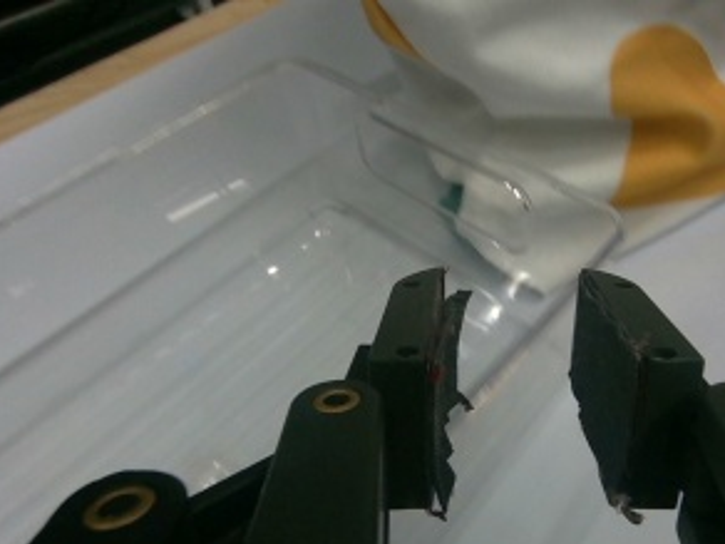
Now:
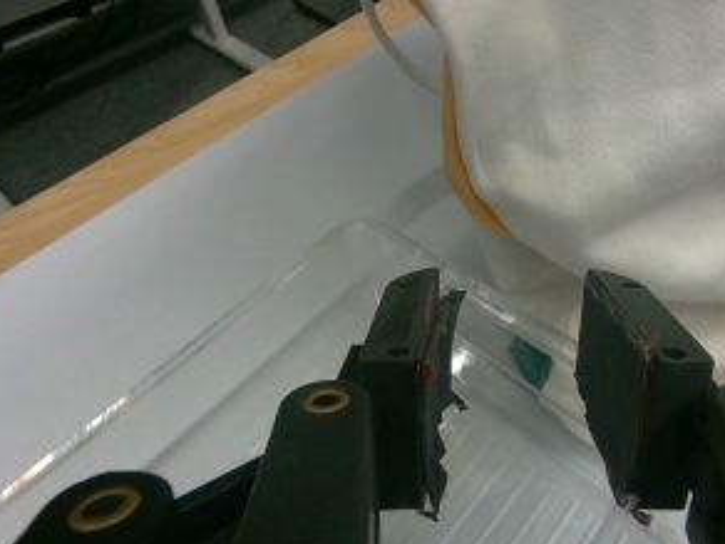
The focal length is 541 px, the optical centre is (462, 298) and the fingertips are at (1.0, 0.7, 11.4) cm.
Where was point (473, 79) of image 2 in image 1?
out of view
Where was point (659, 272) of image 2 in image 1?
[539, 76]
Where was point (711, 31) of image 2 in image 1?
out of view
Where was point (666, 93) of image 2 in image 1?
out of view
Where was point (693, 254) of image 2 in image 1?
[572, 64]
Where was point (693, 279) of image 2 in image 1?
[572, 85]
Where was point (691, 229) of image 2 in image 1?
[570, 42]
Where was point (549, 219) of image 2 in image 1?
[438, 17]
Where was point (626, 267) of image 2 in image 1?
[513, 70]
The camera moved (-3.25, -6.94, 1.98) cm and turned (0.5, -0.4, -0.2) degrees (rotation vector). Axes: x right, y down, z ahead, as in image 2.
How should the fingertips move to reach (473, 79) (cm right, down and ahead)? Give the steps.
In image 1: out of view, so can't triangulate
Depth ≈ 14.7 cm
Right of the camera = (x − centre x) × depth / focal length = (473 − 462) × 14.7 / 541 = 0.3 cm
Down from the camera = (y − centre y) × depth / focal length = (79 − 298) × 14.7 / 541 = -6.0 cm
From the fingertips = (right, down, depth) − fingertips = (0.3, -6.0, 14.7) − (1.0, 0.7, 11.4) = (-0.7, -6.7, 3.3) cm
Between the fingers? no
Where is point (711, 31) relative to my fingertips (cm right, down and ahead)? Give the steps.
In image 1: out of view, so can't triangulate
Depth ≈ 13.4 cm
Right of the camera = (x − centre x) × depth / focal length = (711 − 462) × 13.4 / 541 = 6.2 cm
Down from the camera = (y − centre y) × depth / focal length = (31 − 298) × 13.4 / 541 = -6.6 cm
From the fingertips = (right, down, depth) − fingertips = (6.2, -6.6, 13.4) − (1.0, 0.7, 11.4) = (5.2, -7.3, 2.0) cm
Between the fingers? no
